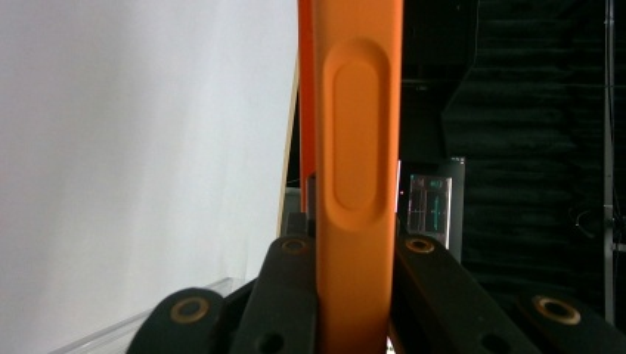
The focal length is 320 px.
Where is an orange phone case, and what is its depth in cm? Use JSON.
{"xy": [358, 25], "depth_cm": 4.6}
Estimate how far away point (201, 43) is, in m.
0.246
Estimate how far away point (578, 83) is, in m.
1.975
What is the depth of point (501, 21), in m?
2.082
